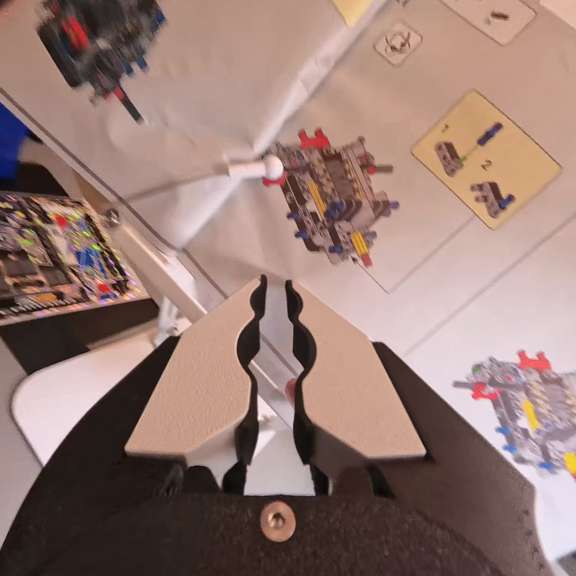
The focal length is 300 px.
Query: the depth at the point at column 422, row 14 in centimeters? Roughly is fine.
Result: 15cm
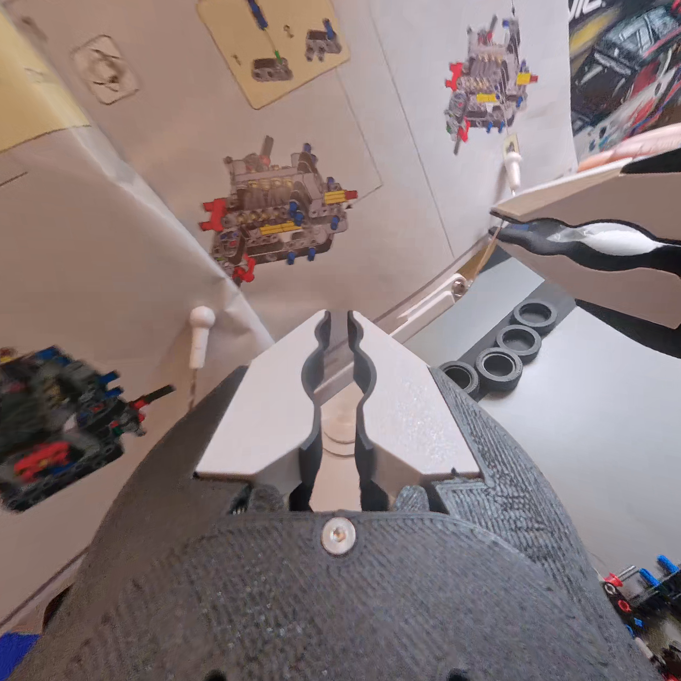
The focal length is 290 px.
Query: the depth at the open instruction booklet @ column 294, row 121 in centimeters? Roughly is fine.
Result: 13cm
